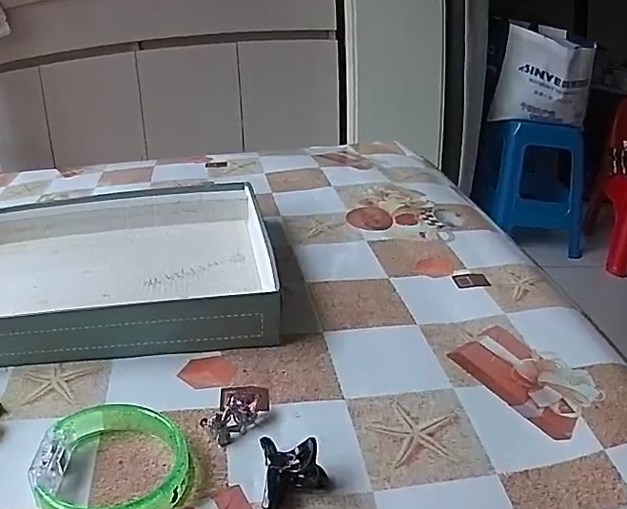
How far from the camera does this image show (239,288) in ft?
1.322

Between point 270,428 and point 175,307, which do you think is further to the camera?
point 175,307

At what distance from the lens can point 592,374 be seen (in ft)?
1.052

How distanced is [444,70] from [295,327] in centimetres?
141.6

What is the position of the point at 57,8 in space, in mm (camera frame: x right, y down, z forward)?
(-678, -733, 1451)

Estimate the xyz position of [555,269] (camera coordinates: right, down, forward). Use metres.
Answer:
(0.787, 0.021, 1.791)

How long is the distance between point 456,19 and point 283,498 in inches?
61.89

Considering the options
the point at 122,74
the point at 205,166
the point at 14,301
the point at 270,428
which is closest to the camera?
the point at 270,428

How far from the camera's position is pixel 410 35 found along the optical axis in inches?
60.64

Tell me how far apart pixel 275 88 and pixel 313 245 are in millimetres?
1295

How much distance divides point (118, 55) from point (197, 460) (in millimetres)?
1543

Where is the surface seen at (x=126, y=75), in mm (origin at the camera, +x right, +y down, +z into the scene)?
(-516, -535, 1587)

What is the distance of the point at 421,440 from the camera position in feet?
0.905

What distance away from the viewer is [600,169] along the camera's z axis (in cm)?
188.6

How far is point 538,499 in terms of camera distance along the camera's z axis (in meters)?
0.239

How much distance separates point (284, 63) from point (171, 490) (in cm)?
156.5

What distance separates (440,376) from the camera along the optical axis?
1.057 feet

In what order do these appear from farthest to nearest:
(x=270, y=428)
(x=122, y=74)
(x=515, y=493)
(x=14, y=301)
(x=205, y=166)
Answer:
(x=122, y=74) → (x=205, y=166) → (x=14, y=301) → (x=270, y=428) → (x=515, y=493)

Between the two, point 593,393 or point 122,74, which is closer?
point 593,393

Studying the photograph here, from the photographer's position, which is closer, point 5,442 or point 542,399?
point 5,442

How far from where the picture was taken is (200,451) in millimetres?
263

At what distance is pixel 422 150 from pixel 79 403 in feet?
5.002

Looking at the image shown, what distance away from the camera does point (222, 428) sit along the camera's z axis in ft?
0.880
